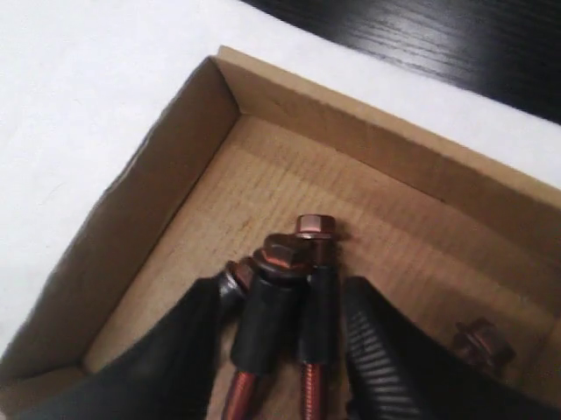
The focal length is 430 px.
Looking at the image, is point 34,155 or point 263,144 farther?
point 34,155

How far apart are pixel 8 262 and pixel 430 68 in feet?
0.703

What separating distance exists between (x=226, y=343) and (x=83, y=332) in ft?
0.198

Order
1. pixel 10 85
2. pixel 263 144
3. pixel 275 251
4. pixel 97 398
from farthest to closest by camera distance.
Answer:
pixel 10 85 > pixel 263 144 > pixel 275 251 > pixel 97 398

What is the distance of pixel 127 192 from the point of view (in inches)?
6.56

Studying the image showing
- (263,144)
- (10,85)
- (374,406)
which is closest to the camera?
(374,406)

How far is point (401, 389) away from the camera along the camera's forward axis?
2.79 inches

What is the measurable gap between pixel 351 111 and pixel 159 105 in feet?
0.356

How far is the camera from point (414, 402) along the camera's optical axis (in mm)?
65

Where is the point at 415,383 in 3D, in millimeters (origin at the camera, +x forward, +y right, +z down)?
(69, 21, 31)

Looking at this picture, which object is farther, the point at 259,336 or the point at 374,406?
the point at 259,336

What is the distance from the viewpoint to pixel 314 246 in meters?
0.157

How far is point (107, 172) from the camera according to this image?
20.7 centimetres

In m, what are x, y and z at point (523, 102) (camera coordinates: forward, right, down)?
(0.169, 0.095, -0.034)

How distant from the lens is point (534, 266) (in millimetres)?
151

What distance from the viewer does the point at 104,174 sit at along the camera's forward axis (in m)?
0.207

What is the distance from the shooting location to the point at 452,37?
0.183 meters

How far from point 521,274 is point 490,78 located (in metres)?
0.078

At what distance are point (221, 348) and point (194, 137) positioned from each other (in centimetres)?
8.6

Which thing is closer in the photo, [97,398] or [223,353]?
[97,398]

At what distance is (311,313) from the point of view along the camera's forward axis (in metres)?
0.152

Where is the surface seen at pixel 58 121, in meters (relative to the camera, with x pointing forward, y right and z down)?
(0.223, -0.115, -0.036)

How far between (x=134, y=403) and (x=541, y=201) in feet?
0.377
